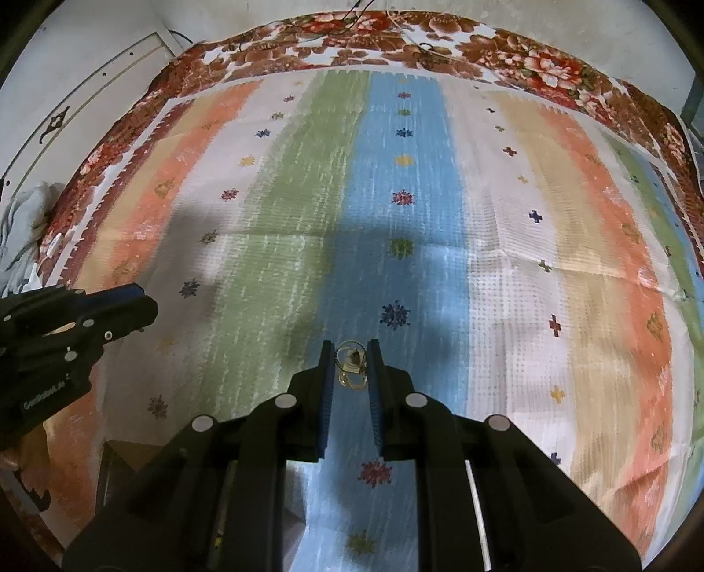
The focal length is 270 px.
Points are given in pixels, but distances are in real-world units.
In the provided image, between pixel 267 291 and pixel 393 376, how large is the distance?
0.151 meters

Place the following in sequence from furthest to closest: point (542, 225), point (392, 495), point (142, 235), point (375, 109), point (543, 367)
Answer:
point (375, 109) → point (142, 235) → point (542, 225) → point (543, 367) → point (392, 495)

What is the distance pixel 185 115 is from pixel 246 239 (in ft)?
1.429

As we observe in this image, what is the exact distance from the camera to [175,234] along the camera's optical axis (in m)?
0.257

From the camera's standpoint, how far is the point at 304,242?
235 millimetres

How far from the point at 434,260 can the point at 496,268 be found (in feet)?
0.185

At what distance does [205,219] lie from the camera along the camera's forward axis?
261 mm

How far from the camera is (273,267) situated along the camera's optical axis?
0.227 metres

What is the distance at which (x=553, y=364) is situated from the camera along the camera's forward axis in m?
0.168

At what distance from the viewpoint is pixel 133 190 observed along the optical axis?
0.315 metres

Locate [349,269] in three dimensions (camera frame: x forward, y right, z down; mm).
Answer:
(221, -2, -13)

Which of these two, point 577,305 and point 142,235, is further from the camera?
point 142,235

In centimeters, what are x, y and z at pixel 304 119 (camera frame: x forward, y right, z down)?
(32.9, -6.8, -23.5)

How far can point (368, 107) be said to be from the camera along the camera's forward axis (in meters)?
0.332

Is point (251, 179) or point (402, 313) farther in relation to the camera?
point (251, 179)

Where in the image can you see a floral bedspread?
[550, 66]

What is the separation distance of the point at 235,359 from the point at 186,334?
57 mm

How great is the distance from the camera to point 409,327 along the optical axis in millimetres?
196
